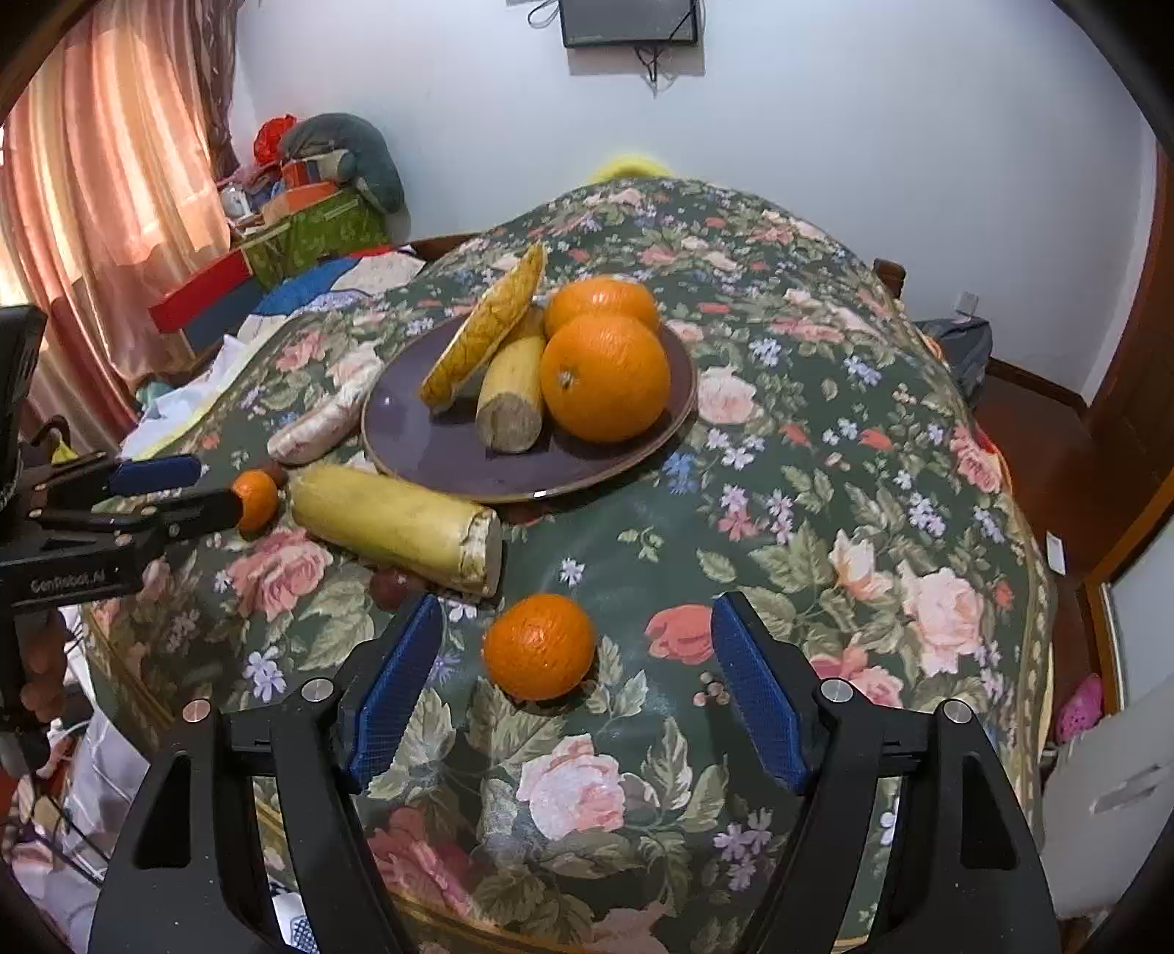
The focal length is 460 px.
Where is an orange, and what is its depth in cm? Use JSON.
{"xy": [539, 646], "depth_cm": 13.0}
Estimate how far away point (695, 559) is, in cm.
18.0
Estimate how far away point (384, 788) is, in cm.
11.7
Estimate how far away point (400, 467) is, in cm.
21.8
